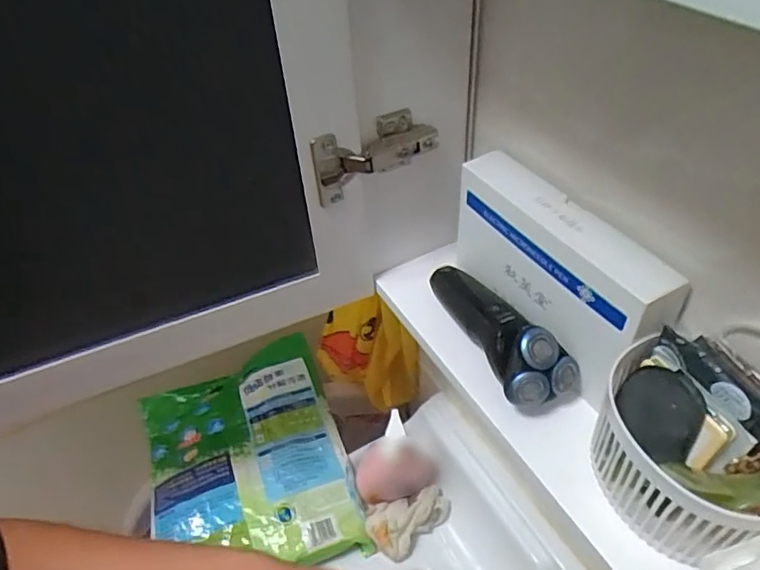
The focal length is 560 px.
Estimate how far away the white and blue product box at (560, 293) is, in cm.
43.7
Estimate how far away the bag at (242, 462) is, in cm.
75.4
